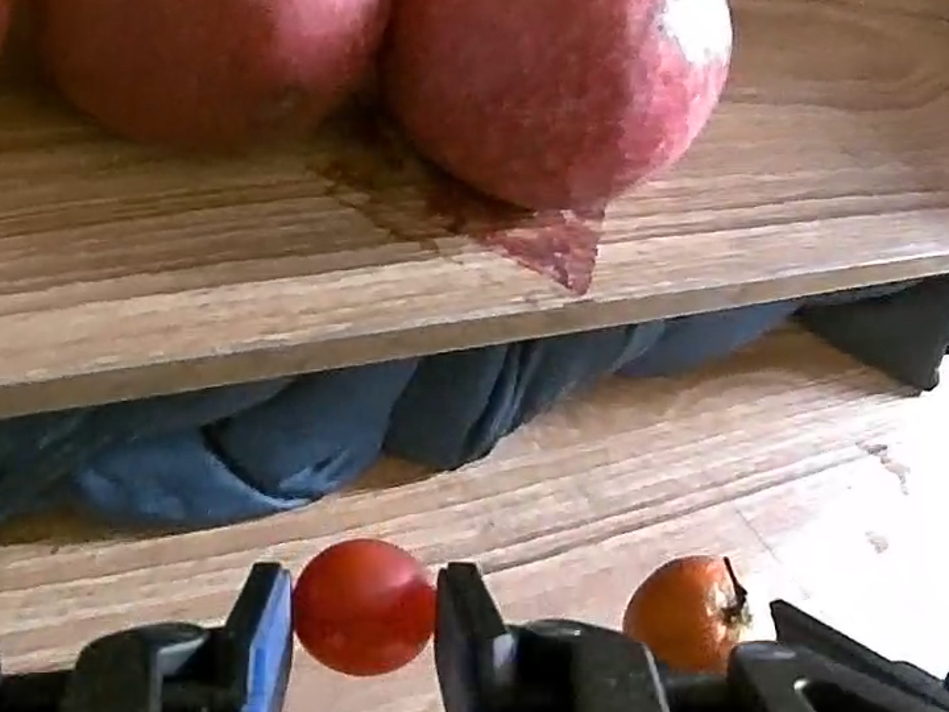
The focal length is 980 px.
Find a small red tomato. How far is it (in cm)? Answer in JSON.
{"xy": [364, 595], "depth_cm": 14.8}
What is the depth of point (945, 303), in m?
0.28
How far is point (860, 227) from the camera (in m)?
0.23
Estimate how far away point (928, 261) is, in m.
0.24
